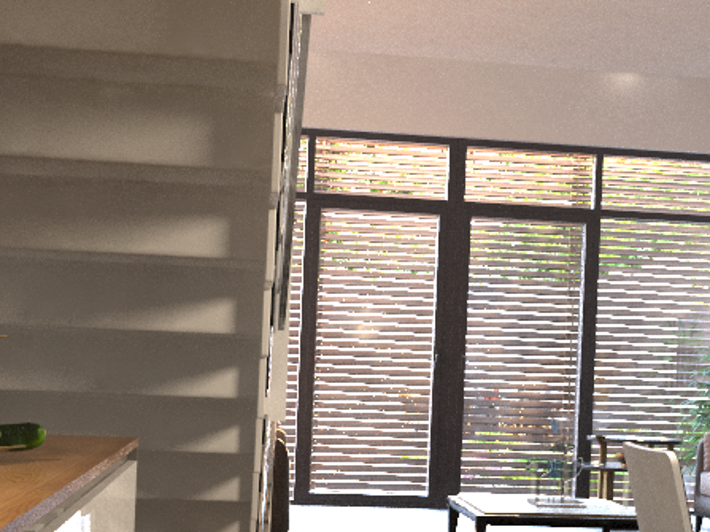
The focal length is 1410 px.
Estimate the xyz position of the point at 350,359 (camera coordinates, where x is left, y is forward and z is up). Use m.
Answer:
(0.04, 10.99, -0.73)

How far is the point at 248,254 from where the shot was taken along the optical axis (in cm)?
334

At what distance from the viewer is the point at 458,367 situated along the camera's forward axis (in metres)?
11.0

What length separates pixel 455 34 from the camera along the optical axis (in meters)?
9.91

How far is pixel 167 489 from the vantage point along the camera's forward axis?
4441 mm

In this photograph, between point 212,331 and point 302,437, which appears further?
point 302,437

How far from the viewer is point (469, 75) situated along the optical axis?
36.2 feet

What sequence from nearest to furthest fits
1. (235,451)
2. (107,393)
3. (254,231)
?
(254,231) → (107,393) → (235,451)

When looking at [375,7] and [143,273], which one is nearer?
[143,273]

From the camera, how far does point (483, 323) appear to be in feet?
36.4

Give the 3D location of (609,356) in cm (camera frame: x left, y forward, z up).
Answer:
(-204, 1115, -72)

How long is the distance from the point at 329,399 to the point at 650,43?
3612 mm

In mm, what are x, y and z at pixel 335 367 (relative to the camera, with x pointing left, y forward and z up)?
(147, 10978, -794)

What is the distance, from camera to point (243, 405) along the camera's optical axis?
4186 mm

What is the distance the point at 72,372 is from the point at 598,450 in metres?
7.81

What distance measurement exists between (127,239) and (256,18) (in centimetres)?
76

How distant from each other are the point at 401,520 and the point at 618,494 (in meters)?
2.13

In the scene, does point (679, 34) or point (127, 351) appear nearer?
point (127, 351)

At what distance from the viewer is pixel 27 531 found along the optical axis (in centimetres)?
169

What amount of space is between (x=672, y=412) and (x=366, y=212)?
294 cm

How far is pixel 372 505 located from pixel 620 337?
2.40m

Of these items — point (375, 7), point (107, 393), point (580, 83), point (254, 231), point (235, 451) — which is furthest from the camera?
point (580, 83)

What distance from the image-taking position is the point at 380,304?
11.0m
